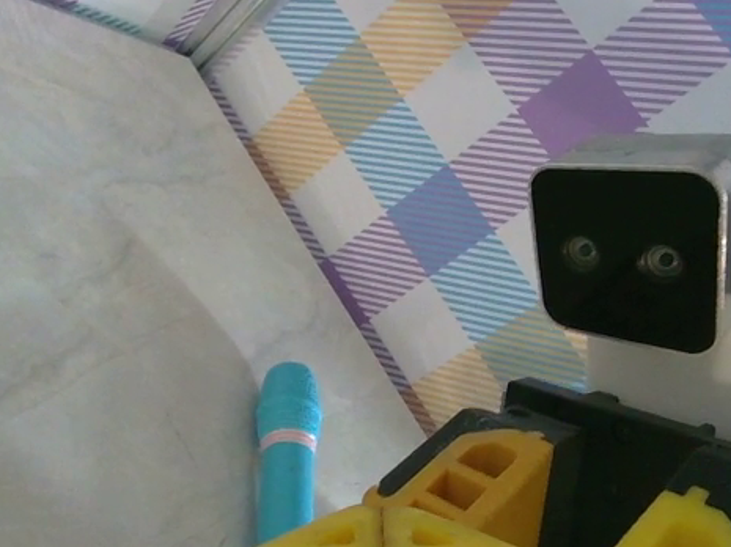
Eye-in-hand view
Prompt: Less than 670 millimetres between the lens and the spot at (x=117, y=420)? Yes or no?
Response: Yes.

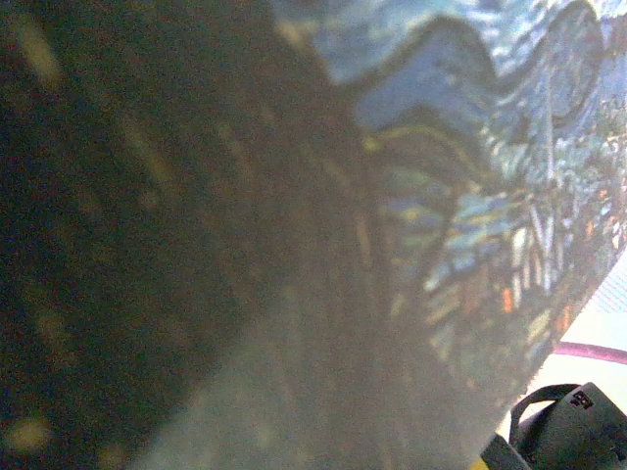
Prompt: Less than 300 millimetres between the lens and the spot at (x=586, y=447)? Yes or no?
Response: Yes.

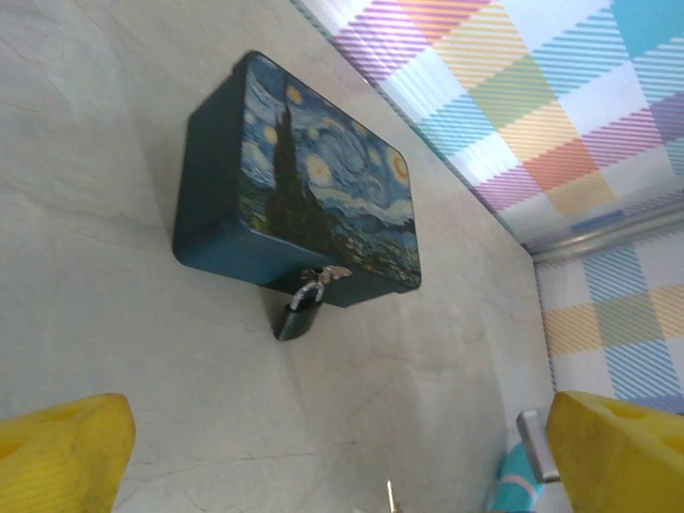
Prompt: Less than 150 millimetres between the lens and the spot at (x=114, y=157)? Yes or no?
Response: No.

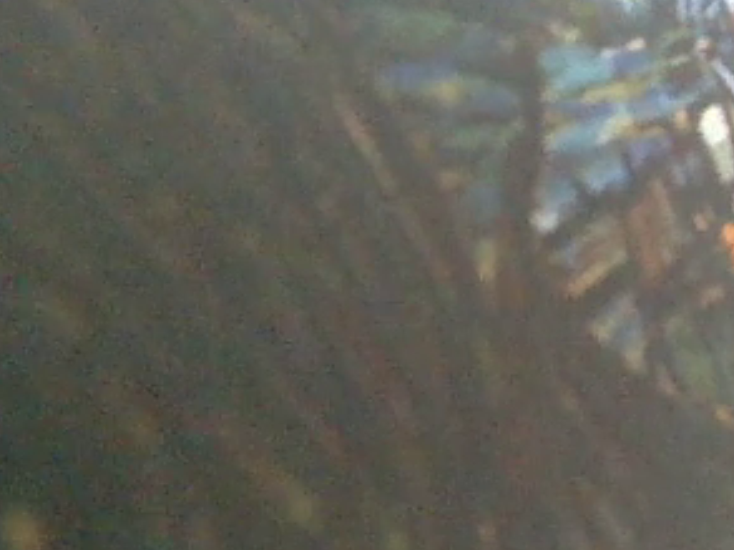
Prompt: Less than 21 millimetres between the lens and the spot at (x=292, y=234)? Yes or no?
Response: No.

